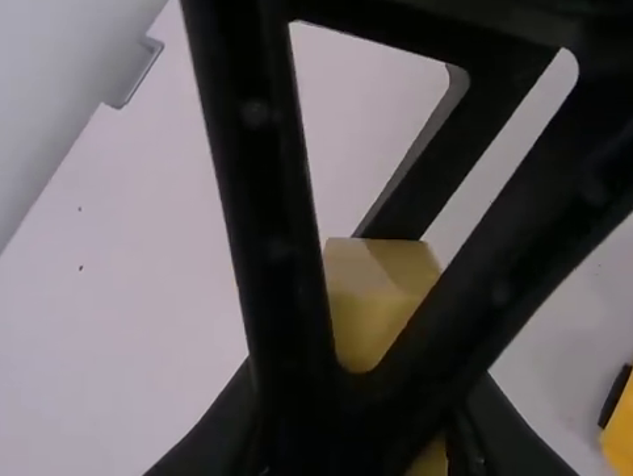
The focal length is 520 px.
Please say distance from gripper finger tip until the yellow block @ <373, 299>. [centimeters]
3
